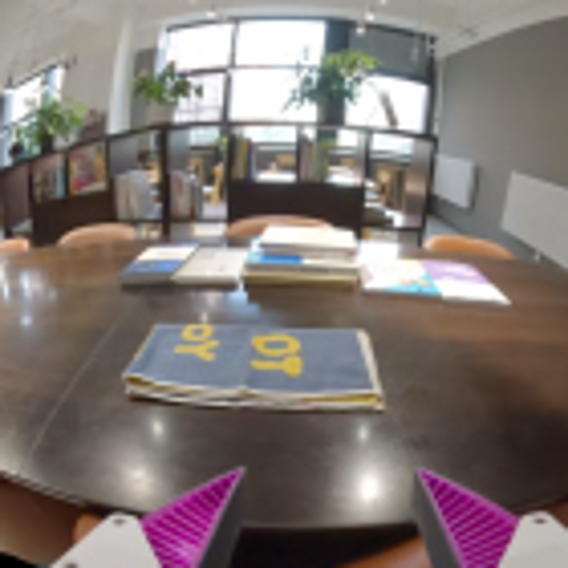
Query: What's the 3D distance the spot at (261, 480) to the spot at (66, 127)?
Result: 101.3 inches
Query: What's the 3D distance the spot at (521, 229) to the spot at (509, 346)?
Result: 129.0 inches
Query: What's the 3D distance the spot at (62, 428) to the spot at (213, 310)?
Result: 14.8 inches
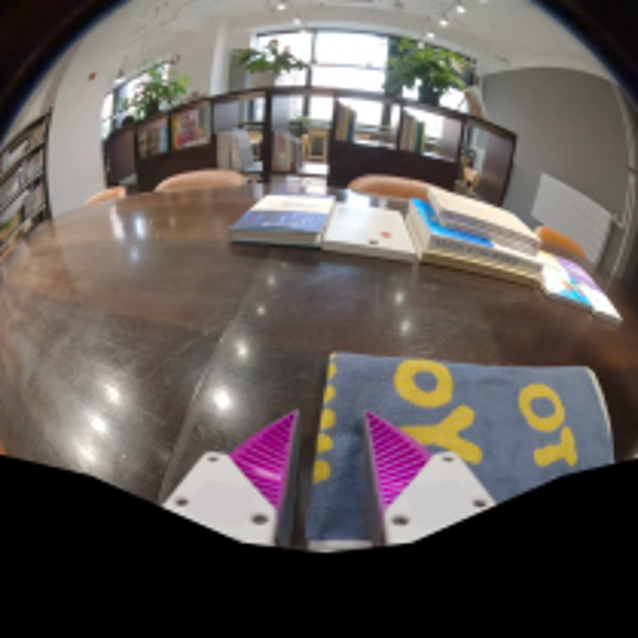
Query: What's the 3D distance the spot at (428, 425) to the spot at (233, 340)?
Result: 7.8 inches
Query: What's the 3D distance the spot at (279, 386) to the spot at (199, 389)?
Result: 2.8 inches
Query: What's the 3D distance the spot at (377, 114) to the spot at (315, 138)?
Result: 56.2 inches
